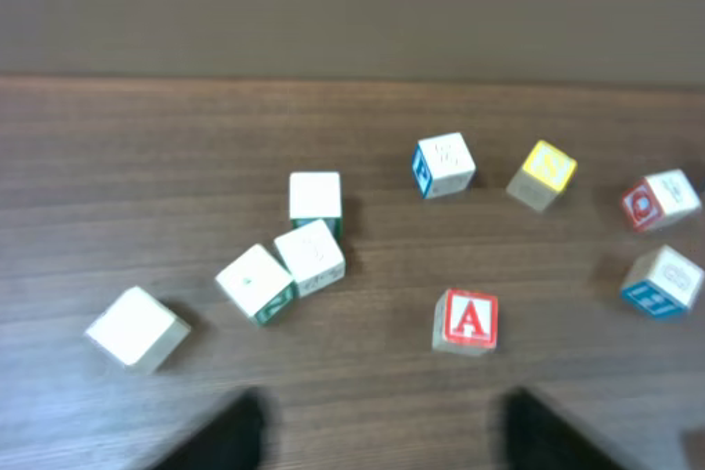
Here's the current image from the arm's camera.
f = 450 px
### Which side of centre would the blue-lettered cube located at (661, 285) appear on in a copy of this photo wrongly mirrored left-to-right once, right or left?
left

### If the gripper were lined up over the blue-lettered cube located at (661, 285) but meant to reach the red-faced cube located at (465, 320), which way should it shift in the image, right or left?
left

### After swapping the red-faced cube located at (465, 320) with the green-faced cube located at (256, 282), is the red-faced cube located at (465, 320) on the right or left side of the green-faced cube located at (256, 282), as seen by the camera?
left

